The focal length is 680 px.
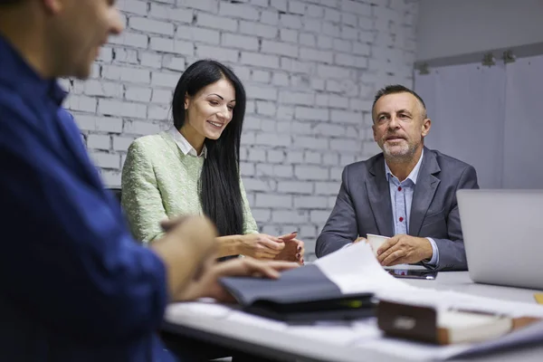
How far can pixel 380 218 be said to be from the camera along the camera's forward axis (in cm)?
304

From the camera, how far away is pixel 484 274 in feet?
6.37

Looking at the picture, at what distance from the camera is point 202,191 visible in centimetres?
276

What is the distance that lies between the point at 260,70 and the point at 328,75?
1.93 ft

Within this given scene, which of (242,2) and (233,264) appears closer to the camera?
(233,264)

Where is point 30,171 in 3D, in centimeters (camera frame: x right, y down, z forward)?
(-26, -1, 75)

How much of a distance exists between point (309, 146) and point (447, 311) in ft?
11.6

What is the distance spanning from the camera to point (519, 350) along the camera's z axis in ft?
3.34

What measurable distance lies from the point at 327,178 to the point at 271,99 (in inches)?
28.2

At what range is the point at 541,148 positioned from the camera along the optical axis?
441 cm

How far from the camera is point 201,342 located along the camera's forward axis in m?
1.61

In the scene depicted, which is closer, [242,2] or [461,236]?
[461,236]

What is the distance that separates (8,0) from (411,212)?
7.84 feet

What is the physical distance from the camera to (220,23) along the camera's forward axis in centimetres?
423

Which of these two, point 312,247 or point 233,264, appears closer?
point 233,264

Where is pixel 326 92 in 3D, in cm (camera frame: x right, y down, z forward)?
(38, -62, 475)

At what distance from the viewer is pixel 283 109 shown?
14.8ft

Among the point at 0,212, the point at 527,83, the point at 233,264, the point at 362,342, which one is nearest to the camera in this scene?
the point at 0,212

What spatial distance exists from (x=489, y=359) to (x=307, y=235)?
3.70 meters

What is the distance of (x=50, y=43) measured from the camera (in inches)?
32.1

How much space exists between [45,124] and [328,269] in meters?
0.80

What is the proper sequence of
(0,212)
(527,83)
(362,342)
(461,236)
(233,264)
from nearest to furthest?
(0,212), (362,342), (233,264), (461,236), (527,83)

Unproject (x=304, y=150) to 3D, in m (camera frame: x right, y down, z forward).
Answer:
(0.22, -0.21, 4.64)
